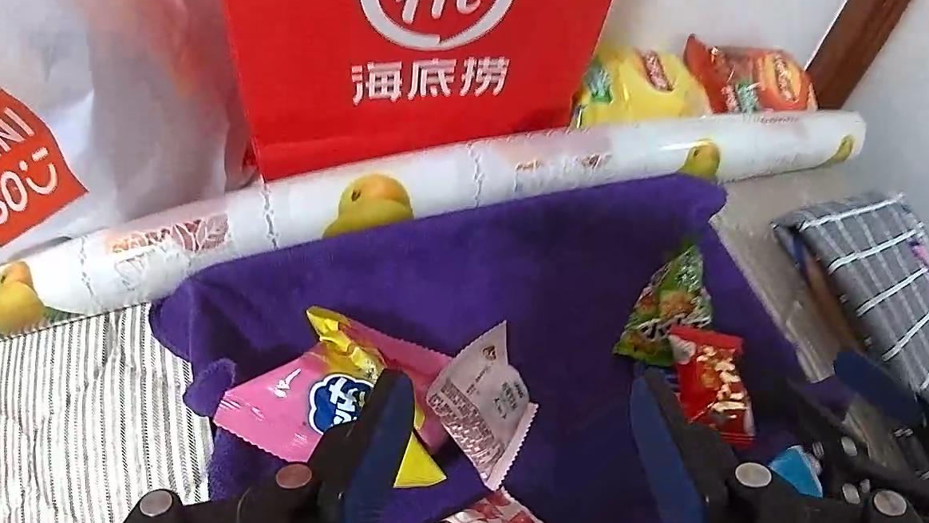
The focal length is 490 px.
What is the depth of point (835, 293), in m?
0.347
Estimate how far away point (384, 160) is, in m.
0.270
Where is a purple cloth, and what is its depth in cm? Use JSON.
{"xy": [563, 264], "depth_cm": 32.1}
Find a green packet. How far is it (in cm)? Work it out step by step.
Pixel: (674, 297)
Edges: (639, 360), (703, 268)
Apparent size = √((703 − 639)² + (360 − 268)²) = 112 px
Real size ≈ 6.7 cm
Distance from the camera = focal length × real size / apparent size = 490 × 6.7 / 112 = 29.3 cm
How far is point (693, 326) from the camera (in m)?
0.277
